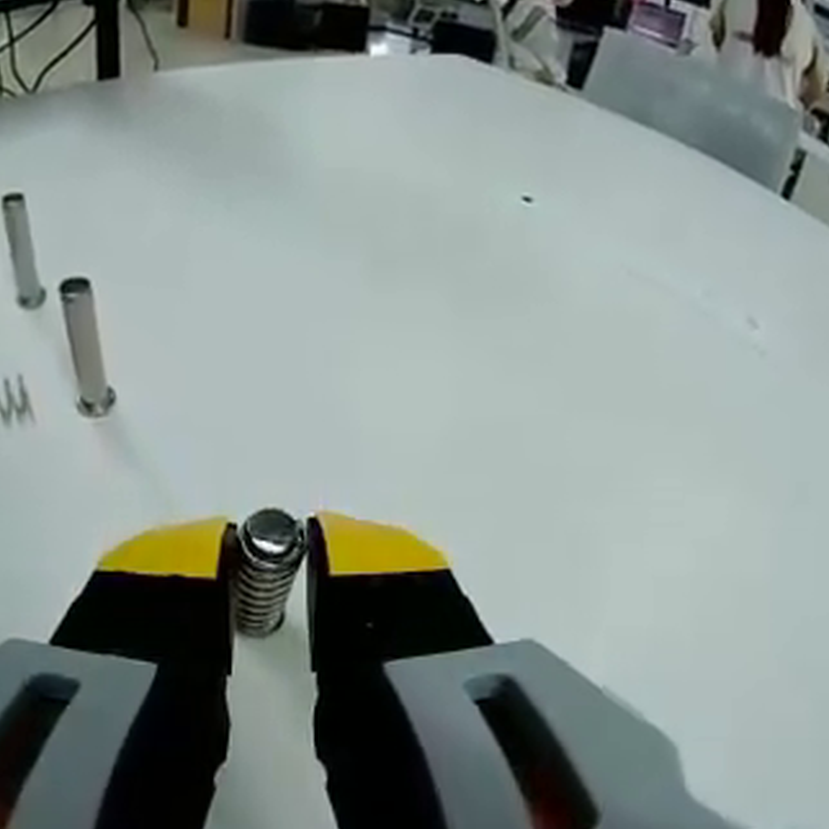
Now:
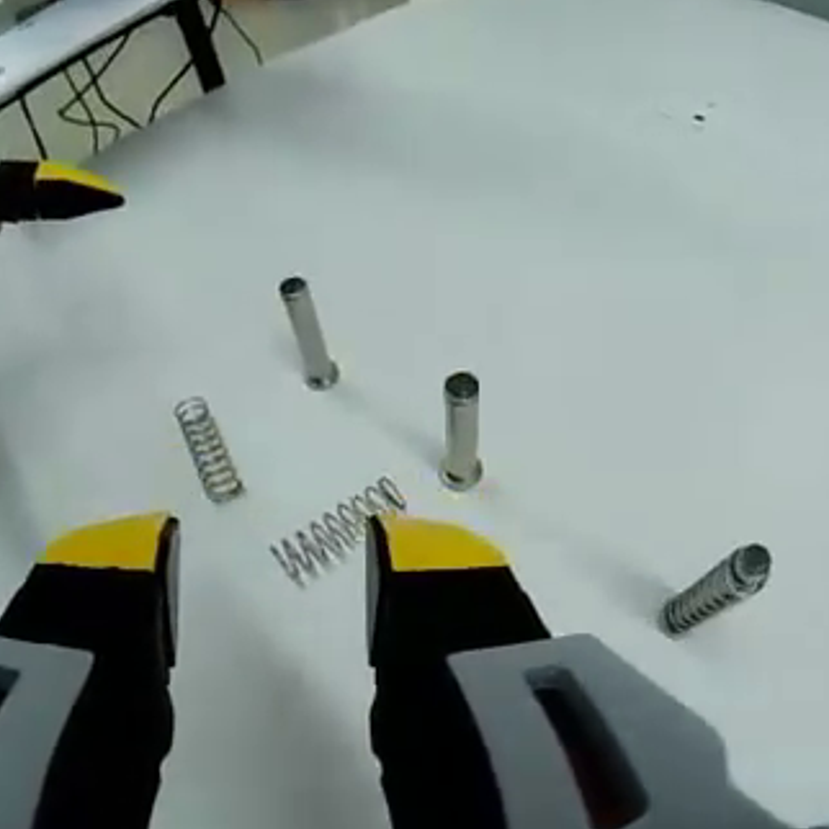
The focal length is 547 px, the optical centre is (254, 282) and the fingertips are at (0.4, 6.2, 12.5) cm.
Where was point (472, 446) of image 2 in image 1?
[96, 366]
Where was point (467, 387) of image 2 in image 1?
[80, 290]
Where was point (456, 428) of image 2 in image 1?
[74, 338]
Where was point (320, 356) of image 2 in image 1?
[31, 278]
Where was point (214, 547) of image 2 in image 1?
out of view
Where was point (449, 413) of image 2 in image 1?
[64, 314]
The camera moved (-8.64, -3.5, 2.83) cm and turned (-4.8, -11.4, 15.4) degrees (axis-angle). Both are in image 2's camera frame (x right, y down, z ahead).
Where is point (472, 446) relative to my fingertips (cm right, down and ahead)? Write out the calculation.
In image 1: (96, 366)
Lens distortion: too large to triangulate
Depth by eye ≈ 17.3 cm
Right of the camera ≈ 7.5 cm
Down from the camera ≈ 5.7 cm
Offset = (right, down, depth) - fingertips = (7.5, 5.7, 17.3) - (0.4, 6.2, 12.5) = (7.1, -0.5, 4.8) cm
Between the fingers? no
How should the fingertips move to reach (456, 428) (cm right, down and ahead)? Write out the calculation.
In image 1: (74, 338)
Lens distortion: too large to triangulate
Depth by eye ≈ 16.4 cm
Right of the camera ≈ 6.5 cm
Down from the camera ≈ 4.7 cm
Offset = (right, down, depth) - fingertips = (6.5, 4.7, 16.4) - (0.4, 6.2, 12.5) = (6.1, -1.5, 3.9) cm
Between the fingers? no
